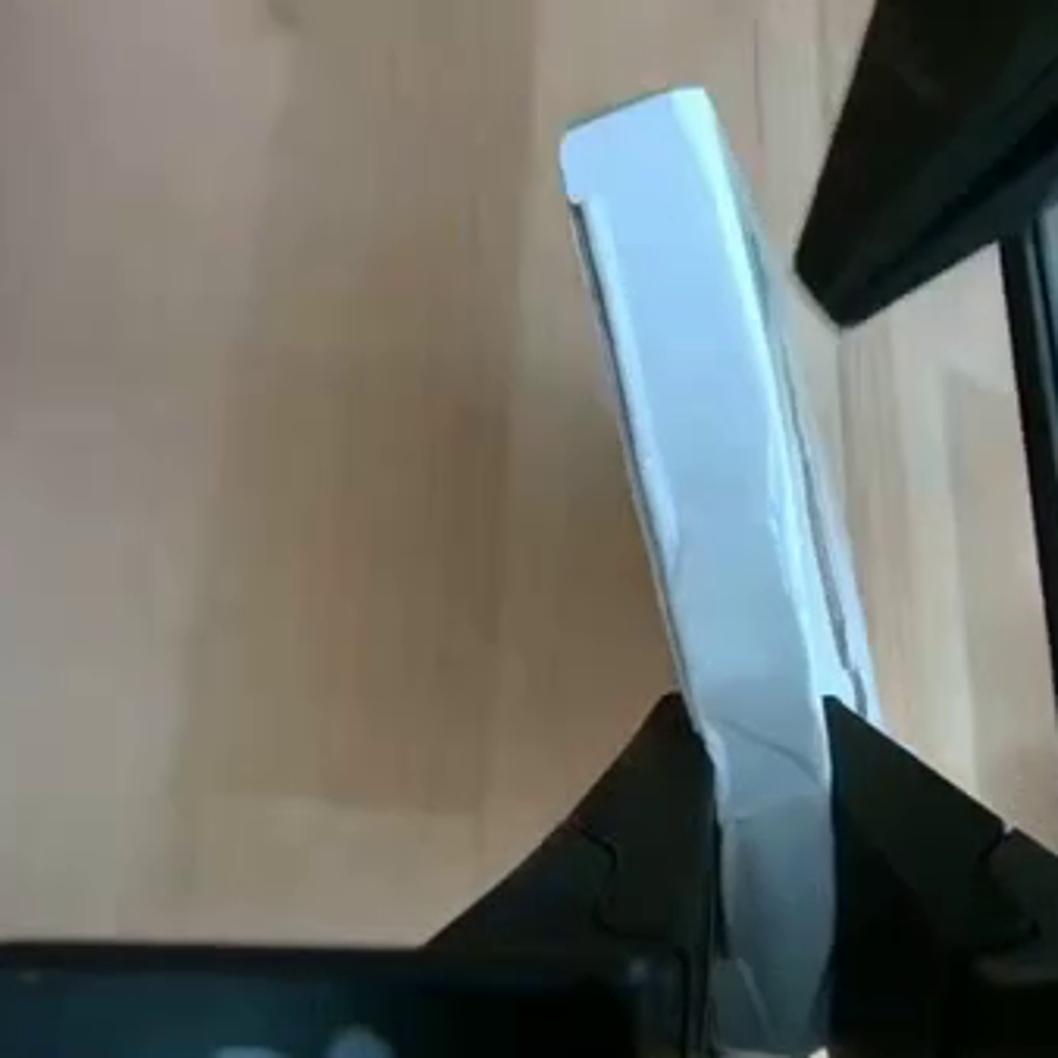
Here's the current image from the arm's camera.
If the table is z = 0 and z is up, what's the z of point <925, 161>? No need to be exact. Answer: 7 centimetres
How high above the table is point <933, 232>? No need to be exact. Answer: 6 centimetres
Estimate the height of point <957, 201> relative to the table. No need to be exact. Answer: 7 centimetres
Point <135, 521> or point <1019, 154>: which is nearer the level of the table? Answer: Point <135, 521>
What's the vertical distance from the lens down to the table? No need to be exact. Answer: 13 centimetres
